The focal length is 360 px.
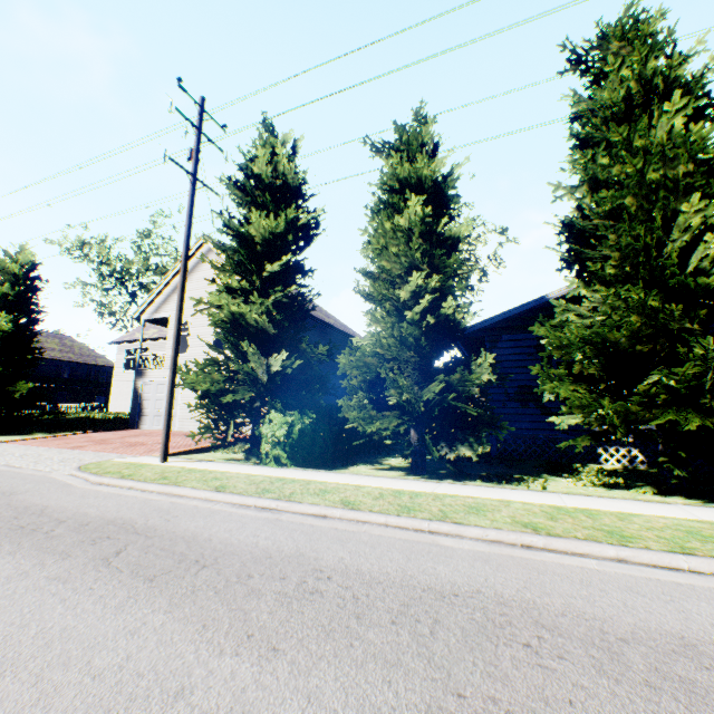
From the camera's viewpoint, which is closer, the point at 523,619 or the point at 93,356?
the point at 523,619

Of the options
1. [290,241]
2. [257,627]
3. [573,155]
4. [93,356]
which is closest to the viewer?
[257,627]

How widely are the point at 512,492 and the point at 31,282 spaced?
2718cm

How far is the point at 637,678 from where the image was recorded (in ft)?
6.87

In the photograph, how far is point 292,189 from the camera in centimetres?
1305

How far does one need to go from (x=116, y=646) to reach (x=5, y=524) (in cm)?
387

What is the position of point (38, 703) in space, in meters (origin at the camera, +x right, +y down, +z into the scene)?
(-1.62, 1.77, 1.82)

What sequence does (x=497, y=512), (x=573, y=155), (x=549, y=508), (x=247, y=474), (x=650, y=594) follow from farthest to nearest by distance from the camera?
(x=573, y=155)
(x=247, y=474)
(x=549, y=508)
(x=497, y=512)
(x=650, y=594)

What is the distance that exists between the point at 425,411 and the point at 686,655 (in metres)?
6.85

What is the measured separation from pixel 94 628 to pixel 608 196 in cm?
1065

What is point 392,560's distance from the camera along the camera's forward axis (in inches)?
149

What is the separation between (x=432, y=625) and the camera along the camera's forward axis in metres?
2.59

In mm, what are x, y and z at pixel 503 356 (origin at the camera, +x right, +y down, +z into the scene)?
(5185, -20, 12617)

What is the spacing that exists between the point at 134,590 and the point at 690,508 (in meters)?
8.03

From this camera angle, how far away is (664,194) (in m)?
7.21

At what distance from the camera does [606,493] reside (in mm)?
7531

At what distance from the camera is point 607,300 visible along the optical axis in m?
7.75

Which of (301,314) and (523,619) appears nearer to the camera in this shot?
(523,619)

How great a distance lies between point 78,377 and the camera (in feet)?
168

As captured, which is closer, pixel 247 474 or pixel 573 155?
pixel 247 474

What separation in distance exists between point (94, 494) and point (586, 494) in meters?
9.18

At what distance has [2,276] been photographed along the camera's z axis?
1991 centimetres

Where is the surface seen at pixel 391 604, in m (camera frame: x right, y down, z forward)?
(0.27, 1.99, 2.88)
